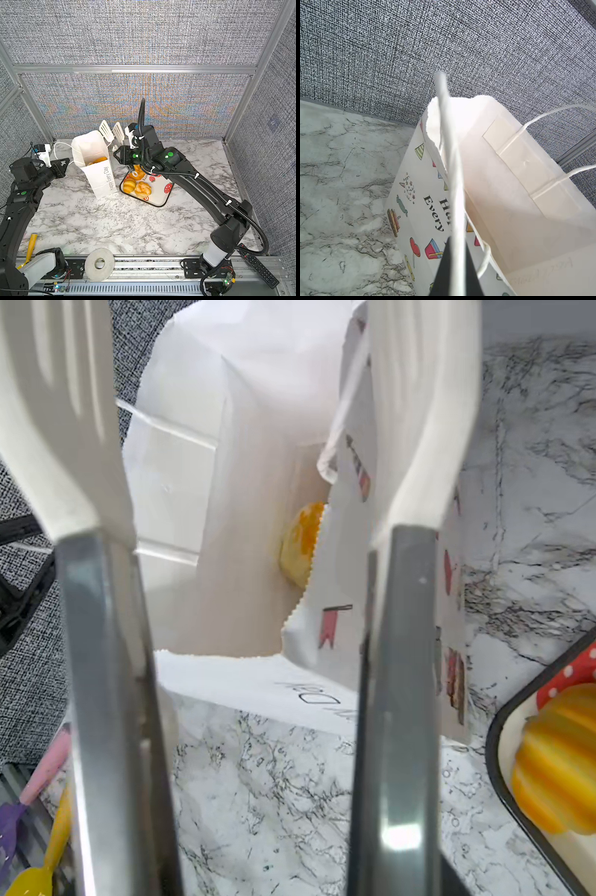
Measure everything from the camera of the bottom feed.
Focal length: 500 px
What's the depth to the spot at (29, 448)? Roughly 6.1 cm from the viewpoint.
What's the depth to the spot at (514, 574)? Roughly 41.6 cm from the viewpoint.
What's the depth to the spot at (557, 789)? Roughly 32.5 cm from the viewpoint.
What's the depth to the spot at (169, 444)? Roughly 29.6 cm from the viewpoint.
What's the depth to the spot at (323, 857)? Roughly 43.2 cm from the viewpoint.
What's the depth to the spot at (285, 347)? Roughly 30.3 cm from the viewpoint.
